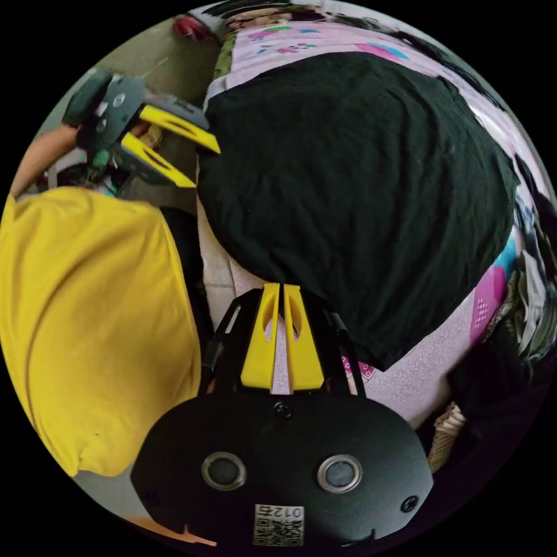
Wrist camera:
depth from camera for point (x=350, y=265)
Measure in cm. Spell it out.
fifteen centimetres
From where this photo was taken, how far away is point (x=407, y=198)? Measure in cm. Spell it out.
thirteen centimetres
Give the 3D distance separating point (x=350, y=197) and point (x=281, y=419). Measure in cm. Spell it out.
eighteen centimetres
Which is the more distant of point (x=315, y=195) and point (x=281, y=419)?
point (x=315, y=195)
Give me the depth of point (x=401, y=346). Measure in cm. Spell it out.
fifteen centimetres
Quick one: depth of point (x=350, y=197)? Measure in cm. Spell it out.
fourteen centimetres
Checking: how far is point (x=356, y=279) from point (x=401, y=346)? Measure in cm. Spell it out.
ten centimetres
